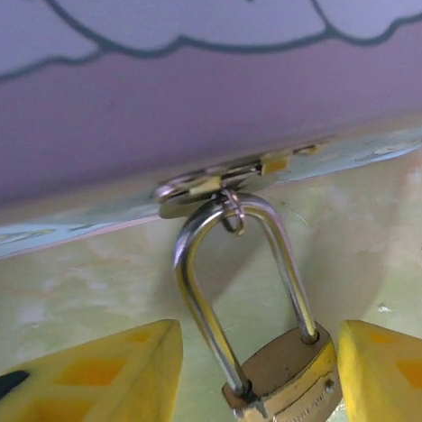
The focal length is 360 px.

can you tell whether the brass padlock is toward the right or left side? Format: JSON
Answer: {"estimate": "right"}
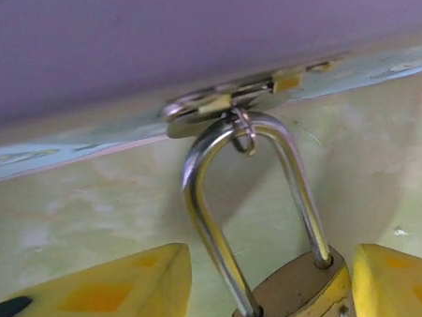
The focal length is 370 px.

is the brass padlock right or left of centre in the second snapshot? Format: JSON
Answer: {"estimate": "right"}
